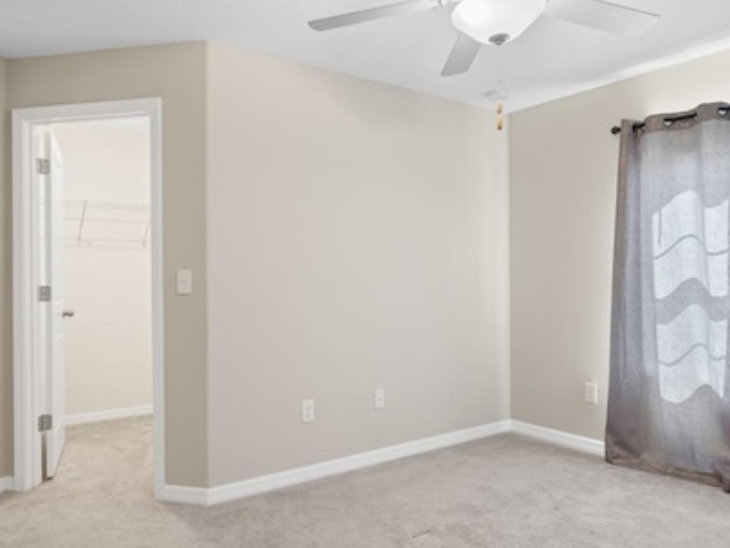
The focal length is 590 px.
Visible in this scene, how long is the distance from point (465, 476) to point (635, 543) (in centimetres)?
102

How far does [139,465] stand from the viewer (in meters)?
3.57

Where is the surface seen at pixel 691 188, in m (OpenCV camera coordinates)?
(1.82, -0.48, 3.39)

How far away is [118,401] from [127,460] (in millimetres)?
1236

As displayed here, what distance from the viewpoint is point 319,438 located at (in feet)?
11.3

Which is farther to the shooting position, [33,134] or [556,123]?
[556,123]

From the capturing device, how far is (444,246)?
13.5ft

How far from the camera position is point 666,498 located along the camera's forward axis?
311 centimetres

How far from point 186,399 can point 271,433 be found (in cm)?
51

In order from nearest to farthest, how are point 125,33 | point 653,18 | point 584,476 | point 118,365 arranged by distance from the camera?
1. point 653,18
2. point 125,33
3. point 584,476
4. point 118,365

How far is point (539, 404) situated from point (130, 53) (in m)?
3.45

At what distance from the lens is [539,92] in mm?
4040

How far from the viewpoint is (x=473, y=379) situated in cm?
424

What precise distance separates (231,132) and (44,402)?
1873 millimetres

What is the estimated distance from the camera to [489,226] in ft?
14.4

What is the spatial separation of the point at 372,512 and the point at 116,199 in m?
3.38

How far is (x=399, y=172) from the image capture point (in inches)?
152

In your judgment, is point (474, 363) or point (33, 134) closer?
point (33, 134)

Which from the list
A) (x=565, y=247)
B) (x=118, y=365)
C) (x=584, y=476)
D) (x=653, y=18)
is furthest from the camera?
(x=118, y=365)

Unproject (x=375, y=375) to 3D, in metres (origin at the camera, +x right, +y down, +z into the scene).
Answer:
(0.06, 0.64, 3.71)

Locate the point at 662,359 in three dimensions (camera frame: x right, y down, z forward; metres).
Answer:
(1.72, 0.50, 3.52)

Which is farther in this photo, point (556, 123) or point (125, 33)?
point (556, 123)

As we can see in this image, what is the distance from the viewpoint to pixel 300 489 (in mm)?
3204
